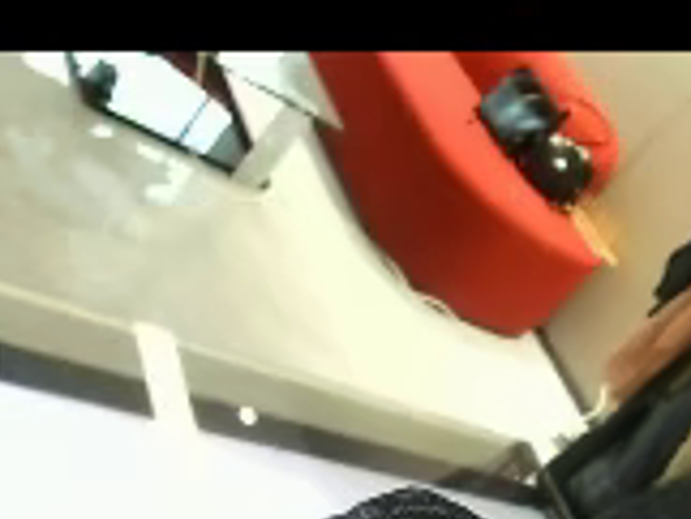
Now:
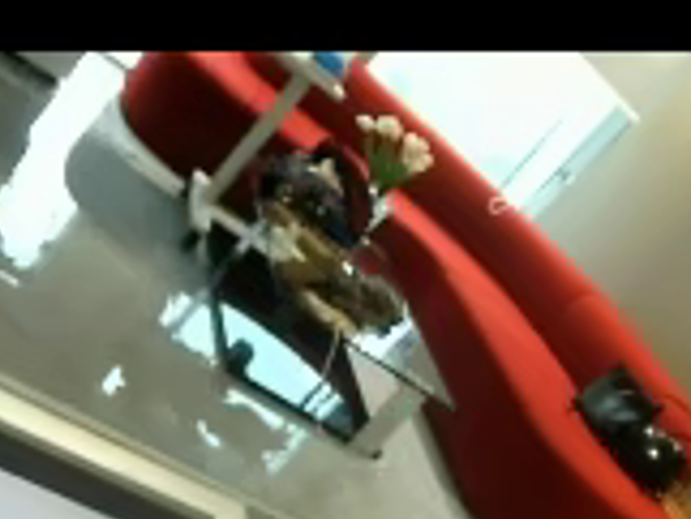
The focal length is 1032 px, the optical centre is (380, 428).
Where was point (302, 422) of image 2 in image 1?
[181, 156]
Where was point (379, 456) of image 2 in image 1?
[268, 186]
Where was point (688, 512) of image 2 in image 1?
[598, 224]
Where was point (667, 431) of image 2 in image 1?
[574, 138]
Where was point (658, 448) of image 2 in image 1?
[565, 158]
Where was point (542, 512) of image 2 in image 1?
[446, 235]
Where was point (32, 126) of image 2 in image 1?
out of view
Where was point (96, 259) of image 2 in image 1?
out of view
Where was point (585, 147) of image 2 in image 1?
out of view
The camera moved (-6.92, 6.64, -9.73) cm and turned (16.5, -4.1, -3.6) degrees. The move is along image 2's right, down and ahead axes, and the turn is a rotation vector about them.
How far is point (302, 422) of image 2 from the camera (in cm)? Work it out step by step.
Same point in image 1: (181, 156)
Lens distortion: small
Corrected for the turn = (181, 156) rotated by (-16.5, 4.1, 3.6) degrees = (270, 451)
Disparity in x = 270 - 302 = -32 px
Pixels from centre = 270 - 380 = -110 px
Depth = (focal length · move right - pixels from centre · move ahead) / disparity = (1032 · (-6.92) - (-110) · (-9.73)) / (-32) = (-7141.44 - 1070.3) / (-32) = -8211.74 / (-32) = 256.6 cm
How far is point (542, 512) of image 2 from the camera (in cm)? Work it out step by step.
Same point in image 1: (446, 235)
Lens distortion: small
Corrected for the turn = (446, 235) rotated by (-16.5, 4.1, 3.6) degrees = (523, 541)
Disparity in y = 541 - 512 = 29 px
Pixels from centre = 541 - 428 = 113 px
Depth = (focal length · move down - pixels from centre · move ahead) / disparity = (1032 · 6.64 - 113 · (-9.73)) / 29 = (6852.48 - (-1099.49)) / 29 = 7951.97 / 29 = 274.2 cm
